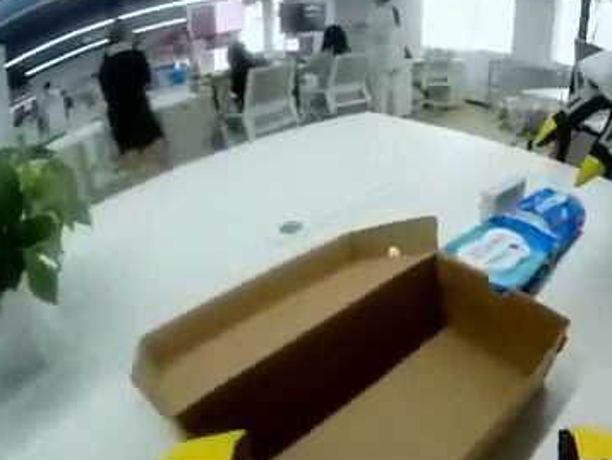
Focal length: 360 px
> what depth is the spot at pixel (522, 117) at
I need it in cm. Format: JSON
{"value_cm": 222.9}
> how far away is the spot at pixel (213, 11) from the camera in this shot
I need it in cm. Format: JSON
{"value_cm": 285.7}
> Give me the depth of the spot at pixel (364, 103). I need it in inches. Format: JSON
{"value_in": 131.5}
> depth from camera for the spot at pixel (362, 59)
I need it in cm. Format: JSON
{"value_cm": 307.6}
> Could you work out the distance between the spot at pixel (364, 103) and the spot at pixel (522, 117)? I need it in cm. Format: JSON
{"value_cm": 153.8}
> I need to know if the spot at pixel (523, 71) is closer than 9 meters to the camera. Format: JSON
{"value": true}
